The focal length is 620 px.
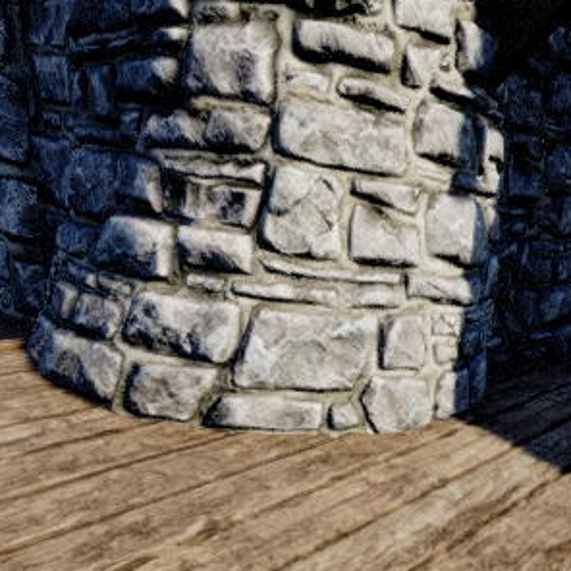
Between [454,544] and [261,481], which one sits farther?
[261,481]

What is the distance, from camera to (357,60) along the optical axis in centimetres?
376

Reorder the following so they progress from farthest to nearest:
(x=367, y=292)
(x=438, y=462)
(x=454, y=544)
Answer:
(x=367, y=292) > (x=438, y=462) > (x=454, y=544)

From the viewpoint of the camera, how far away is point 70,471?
3.45m

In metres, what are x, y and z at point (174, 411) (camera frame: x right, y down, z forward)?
(-0.67, 0.82, 4.04)

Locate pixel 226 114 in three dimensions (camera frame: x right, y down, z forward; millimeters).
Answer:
(-294, -954, 3901)

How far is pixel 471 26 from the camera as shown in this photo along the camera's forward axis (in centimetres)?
397

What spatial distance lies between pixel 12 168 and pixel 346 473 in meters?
4.35

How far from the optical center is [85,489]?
10.7ft

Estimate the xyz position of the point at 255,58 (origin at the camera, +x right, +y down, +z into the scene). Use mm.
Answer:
(-122, -1245, 3815)

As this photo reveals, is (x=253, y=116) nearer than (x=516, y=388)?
Yes

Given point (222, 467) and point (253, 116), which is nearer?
point (222, 467)

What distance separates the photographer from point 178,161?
413cm

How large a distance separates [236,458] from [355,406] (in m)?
0.91

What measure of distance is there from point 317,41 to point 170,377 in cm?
215

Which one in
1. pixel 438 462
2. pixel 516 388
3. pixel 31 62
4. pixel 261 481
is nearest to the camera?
pixel 261 481

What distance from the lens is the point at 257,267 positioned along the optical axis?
396 cm

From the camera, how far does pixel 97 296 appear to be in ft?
15.0

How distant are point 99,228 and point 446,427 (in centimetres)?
296

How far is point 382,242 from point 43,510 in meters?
2.39

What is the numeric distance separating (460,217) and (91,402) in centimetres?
278

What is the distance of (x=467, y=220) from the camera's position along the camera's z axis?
4312 mm

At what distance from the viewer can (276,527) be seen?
297 cm
